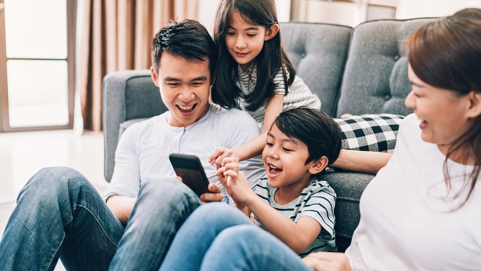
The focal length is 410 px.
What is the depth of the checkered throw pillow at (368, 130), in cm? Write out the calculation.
Edges: (333, 119), (402, 119)
Actual size ~ 22.9 cm
Size in pixels = 402 - 333 = 69 px
Depth = focal length * actual size / size in pixels = 410 * 22.9 / 69 = 136.1 cm
